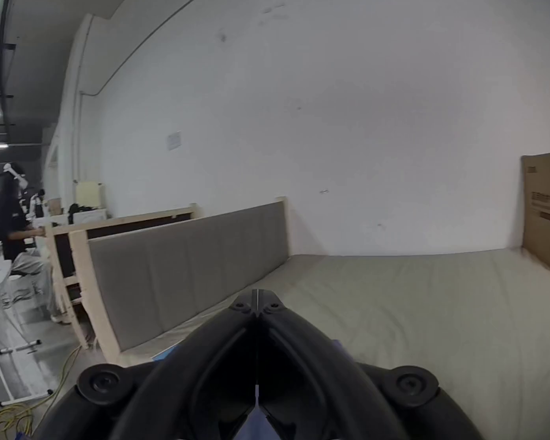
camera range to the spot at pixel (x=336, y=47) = 109.7cm.
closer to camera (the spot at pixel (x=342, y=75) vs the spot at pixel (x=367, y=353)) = The spot at pixel (x=367, y=353).
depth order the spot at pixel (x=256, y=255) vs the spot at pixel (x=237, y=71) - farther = The spot at pixel (x=237, y=71).
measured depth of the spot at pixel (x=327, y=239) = 137.9cm.
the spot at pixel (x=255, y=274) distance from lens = 109.7cm.
